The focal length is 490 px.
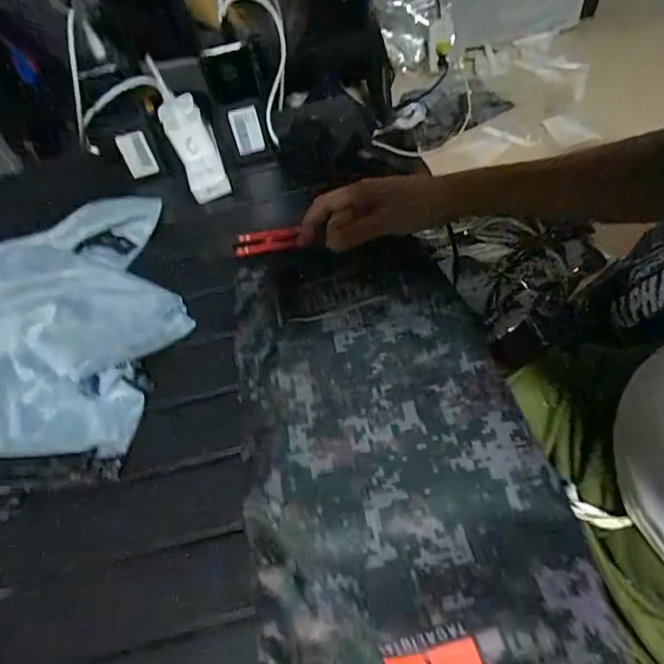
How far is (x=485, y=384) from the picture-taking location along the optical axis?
0.375 meters

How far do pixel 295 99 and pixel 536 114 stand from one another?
62.7cm

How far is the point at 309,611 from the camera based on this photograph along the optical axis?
31.1 centimetres

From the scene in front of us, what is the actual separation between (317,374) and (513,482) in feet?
0.548

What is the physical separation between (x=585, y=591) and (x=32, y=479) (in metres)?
0.399

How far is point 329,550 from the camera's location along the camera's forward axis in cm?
32.1

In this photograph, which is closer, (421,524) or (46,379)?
(421,524)

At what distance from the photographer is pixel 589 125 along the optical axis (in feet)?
4.213

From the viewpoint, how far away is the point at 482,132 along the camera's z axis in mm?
1244

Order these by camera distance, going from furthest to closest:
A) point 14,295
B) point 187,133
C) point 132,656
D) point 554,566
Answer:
point 187,133
point 14,295
point 132,656
point 554,566

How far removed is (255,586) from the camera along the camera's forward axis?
32.0 centimetres

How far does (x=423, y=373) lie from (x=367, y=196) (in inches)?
6.36

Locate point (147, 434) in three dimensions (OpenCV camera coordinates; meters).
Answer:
(-0.152, 0.085, 0.403)

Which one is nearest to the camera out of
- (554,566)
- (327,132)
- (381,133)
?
(554,566)

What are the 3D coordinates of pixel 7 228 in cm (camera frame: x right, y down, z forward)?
(-46.2, -14.7, 71.1)

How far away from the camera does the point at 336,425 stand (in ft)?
1.203

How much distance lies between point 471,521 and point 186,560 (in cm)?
20.3

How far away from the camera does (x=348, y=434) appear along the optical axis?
14.27 inches

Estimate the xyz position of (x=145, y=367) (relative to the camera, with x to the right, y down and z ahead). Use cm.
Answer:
(-16.1, 3.2, 42.6)

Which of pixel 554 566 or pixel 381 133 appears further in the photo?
pixel 381 133

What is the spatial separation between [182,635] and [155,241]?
1.241ft

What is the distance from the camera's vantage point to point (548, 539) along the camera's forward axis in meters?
0.306

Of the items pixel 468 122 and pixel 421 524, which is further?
pixel 468 122
